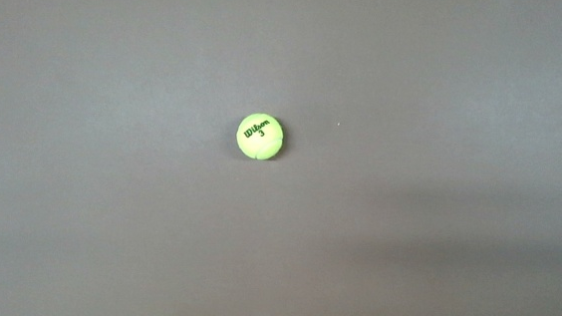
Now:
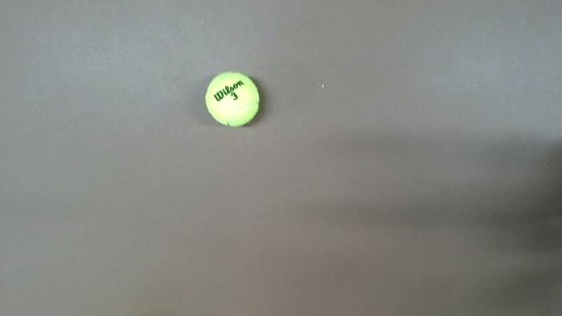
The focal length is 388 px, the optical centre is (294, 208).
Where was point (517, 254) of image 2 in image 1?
[529, 277]
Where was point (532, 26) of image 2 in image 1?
[525, 67]
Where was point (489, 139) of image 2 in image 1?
[493, 167]
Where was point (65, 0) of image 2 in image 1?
[123, 59]
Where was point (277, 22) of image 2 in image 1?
[298, 71]
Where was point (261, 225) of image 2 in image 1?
[285, 249]
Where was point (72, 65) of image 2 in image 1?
[125, 111]
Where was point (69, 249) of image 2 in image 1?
[113, 271]
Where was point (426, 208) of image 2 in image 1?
[438, 233]
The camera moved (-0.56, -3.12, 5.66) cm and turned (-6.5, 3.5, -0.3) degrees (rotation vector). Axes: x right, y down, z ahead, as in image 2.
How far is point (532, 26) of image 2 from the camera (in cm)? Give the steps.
In image 1: (525, 67)
Lens distortion: small
With the camera's turn undone = (525, 67) rotated by (6.5, -3.5, 0.3) degrees = (505, 22)
Shift in x = 505 − 532 = -27 px
Pixels from centre = 505 − 294 = 211 px
Depth = (focal length × move right − pixels from centre × move ahead) ÷ shift = (388 × (-0.56) − 211 × 5.66) ÷ (-27) = (-217.28 − 1194.26) ÷ (-27) = -1411.54 ÷ (-27) = 52.3 cm
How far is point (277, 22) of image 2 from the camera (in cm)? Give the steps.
In image 1: (298, 71)
Lens distortion: small
With the camera's turn undone = (298, 71) rotated by (6.5, -3.5, 0.3) degrees = (275, 19)
Shift in y = 19 − 22 = -3 px, too small to triangulate
Depth ≈ 50.5 cm
